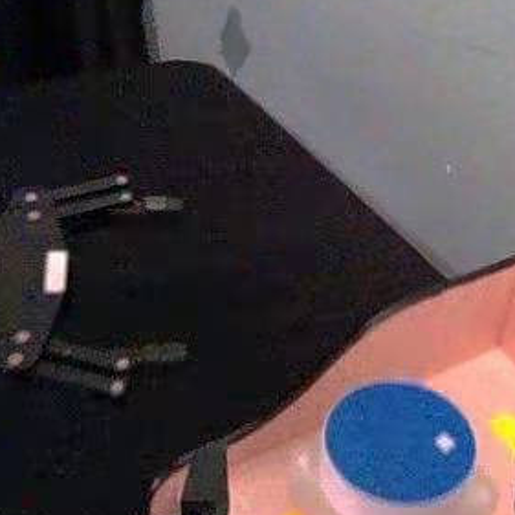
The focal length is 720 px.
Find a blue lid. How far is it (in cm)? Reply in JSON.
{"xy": [400, 440], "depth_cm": 24.5}
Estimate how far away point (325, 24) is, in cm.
59.2
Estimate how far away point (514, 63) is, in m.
0.426
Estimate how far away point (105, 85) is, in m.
0.752
